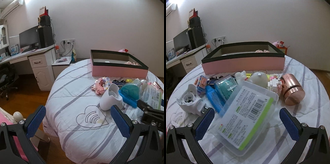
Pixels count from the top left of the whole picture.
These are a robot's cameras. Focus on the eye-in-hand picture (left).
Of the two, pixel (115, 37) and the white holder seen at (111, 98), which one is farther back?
Pixel (115, 37).
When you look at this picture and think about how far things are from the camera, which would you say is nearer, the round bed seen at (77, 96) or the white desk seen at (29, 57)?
The round bed.
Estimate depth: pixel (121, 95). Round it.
20 centimetres.
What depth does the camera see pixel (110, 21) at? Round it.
104 centimetres.
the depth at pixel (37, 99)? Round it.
115 centimetres.
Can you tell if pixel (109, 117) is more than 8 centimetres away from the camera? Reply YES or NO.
YES.
